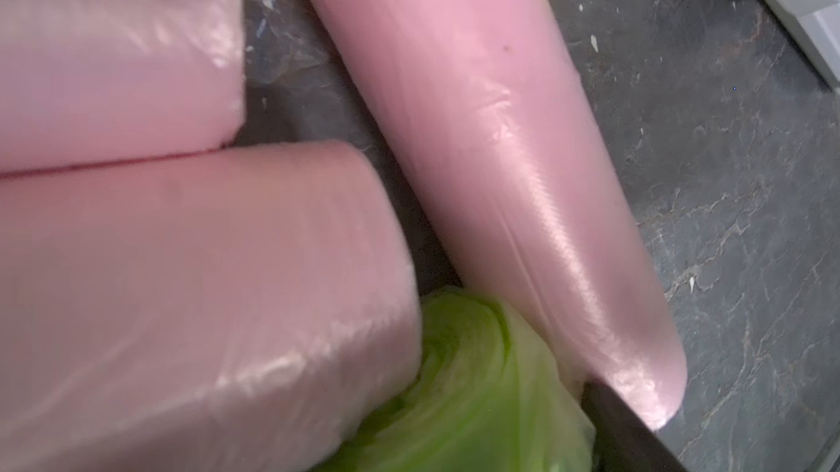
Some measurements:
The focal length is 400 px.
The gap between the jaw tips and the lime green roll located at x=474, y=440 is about 3.4 cm.
